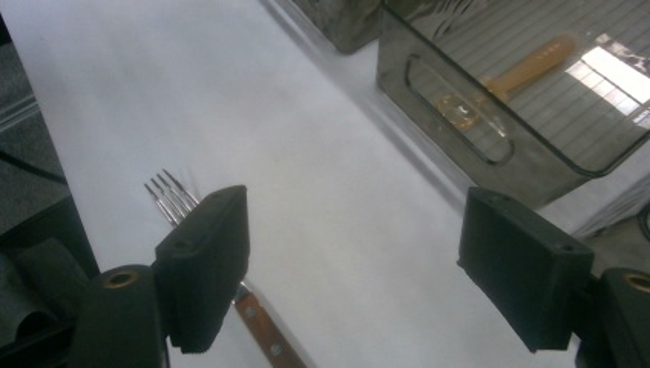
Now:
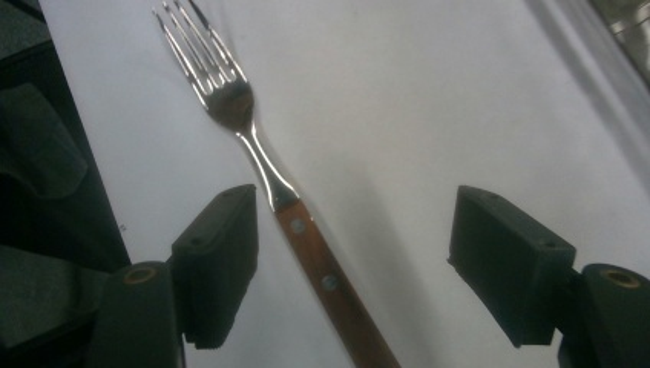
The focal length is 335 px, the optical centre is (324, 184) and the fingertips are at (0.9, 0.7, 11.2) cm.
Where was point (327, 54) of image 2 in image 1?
[261, 190]
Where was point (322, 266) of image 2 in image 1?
[270, 338]
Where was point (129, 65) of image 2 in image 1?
[130, 220]
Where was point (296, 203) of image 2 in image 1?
[248, 295]
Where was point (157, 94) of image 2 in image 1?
[149, 236]
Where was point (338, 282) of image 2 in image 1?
[282, 348]
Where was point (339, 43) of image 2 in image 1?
[268, 181]
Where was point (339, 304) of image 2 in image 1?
[285, 365]
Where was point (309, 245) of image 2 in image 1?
[260, 324]
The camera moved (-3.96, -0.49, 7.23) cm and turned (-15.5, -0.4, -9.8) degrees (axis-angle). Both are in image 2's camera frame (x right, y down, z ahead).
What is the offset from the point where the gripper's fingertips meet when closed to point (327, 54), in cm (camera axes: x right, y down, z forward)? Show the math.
Match in image 1: (261, 190)
Lens distortion: small
Without the rotation = (261, 190) rotated by (15.5, 0.4, 9.8) degrees = (269, 87)
Shift in x = 269 - 327 = -58 px
Pixels from centre = 269 - 324 = -55 px
Depth = (focal length · move right - pixels from centre · move ahead) / shift = (335 · (-3.96) - (-55) · 7.23) / (-58) = (-1326.6 - (-397.65)) / (-58) = -928.95 / (-58) = 16.0 cm
Right of the camera = (x - centre x) · depth / focal length = (327 - 324) · 16.0 / 335 = 0.1 cm
Down from the camera = (y - centre y) · depth / focal length = (54 - 184) · 16.0 / 335 = -6.2 cm
Offset = (right, down, depth) - fingertips = (0.1, -6.2, 16.0) - (0.9, 0.7, 11.2) = (-0.8, -6.9, 4.8) cm
If I closed now, would that point be between the fingertips? no
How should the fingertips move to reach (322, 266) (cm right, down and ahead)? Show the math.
Match in image 1: (270, 338)
Lens distortion: small
Without the rotation = (270, 338) rotated by (15.5, 0.4, 9.8) degrees = (260, 228)
Shift in x = 260 - 322 = -62 px
Pixels from centre = 260 - 324 = -64 px
Depth = (focal length · move right - pixels from centre · move ahead) / shift = (335 · (-3.96) - (-64) · 7.23) / (-62) = (-1326.6 - (-462.72)) / (-62) = -863.88 / (-62) = 13.9 cm
Right of the camera = (x - centre x) · depth / focal length = (322 - 324) · 13.9 / 335 = -0.1 cm
Down from the camera = (y - centre y) · depth / focal length = (266 - 184) · 13.9 / 335 = 3.4 cm
Offset = (right, down, depth) - fingertips = (-0.1, 3.4, 13.9) - (0.9, 0.7, 11.2) = (-1.0, 2.7, 2.7) cm
If I closed now, would that point be between the fingertips? no
